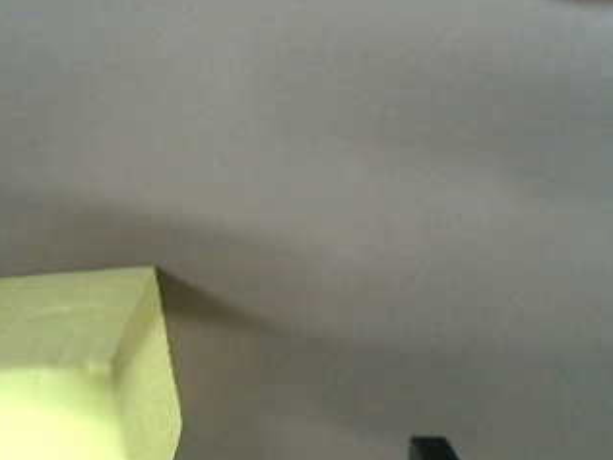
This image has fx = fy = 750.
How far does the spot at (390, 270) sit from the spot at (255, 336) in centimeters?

4.8 cm

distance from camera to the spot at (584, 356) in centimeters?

24.3 cm

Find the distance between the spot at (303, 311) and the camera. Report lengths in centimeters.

23.9 cm

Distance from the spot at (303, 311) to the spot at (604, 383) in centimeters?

9.6 cm

